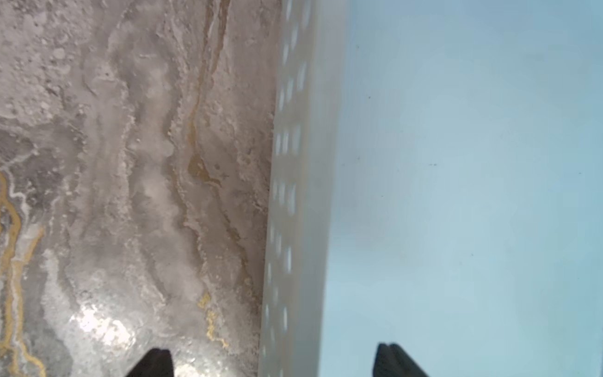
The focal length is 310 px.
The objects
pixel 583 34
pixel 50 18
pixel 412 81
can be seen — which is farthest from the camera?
pixel 583 34

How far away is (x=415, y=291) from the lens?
15.5cm

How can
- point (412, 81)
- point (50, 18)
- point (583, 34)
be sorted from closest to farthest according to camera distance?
point (50, 18) → point (412, 81) → point (583, 34)

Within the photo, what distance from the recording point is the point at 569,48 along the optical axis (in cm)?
16.7

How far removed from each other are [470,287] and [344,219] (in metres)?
0.075

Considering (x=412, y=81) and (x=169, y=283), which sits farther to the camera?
(x=412, y=81)

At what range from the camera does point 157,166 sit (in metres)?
0.120

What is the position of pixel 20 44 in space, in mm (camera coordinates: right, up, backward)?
(-103, 50, -104)

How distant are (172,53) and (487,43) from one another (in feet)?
0.471

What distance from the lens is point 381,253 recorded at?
0.489 feet

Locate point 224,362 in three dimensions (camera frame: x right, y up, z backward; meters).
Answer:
(-0.034, -0.071, -0.134)

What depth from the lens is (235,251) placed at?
0.131 metres

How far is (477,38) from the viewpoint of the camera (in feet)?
0.499

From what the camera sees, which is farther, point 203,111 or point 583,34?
point 583,34

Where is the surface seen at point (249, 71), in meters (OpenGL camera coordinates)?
(-0.022, 0.045, -0.126)

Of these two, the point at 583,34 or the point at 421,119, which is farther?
the point at 583,34

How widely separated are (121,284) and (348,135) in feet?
0.366

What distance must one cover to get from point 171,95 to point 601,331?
25.1 cm

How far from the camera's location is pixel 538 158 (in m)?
0.167

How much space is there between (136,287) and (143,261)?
0.033 ft

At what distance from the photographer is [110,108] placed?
0.372 feet

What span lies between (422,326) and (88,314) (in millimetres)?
149

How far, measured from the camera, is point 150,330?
0.409 feet
